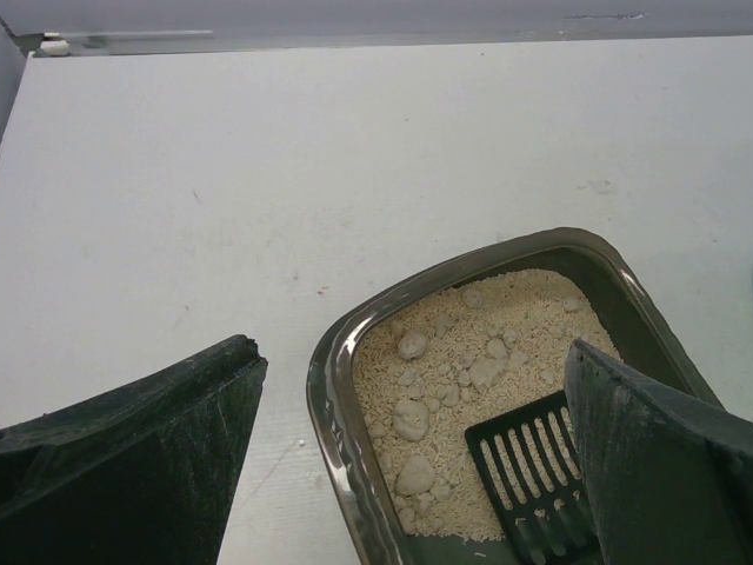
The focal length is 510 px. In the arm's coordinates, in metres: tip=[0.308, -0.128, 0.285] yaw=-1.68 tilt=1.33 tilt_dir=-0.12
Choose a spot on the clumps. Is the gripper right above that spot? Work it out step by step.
Clumps: pixel (411, 418)
Where the gripper would land: (401, 459)
Offset right in the picture ≈ 0.007 m
Offset up in the picture ≈ 0.027 m
Picture right, in the arm's axes = (cos(yaw), sin(yaw)) = (cos(-1.68), sin(-1.68)) = (-0.109, -0.994)
Picture up, in the arm's axes = (-sin(yaw), cos(yaw)) = (0.994, -0.109)
Move = offset right · picture right + offset up · picture up = 0.007 · (-0.109, -0.994) + 0.027 · (0.994, -0.109) = (0.026, -0.010) m
Target = tip + move = (0.308, -0.128) + (0.026, -0.010) = (0.334, -0.138) m
Length of the move = √(0.026² + (-0.010)²) = 0.028 m
Lined up (within 0.02 m)? 0.028 ≥ 0.02, so no
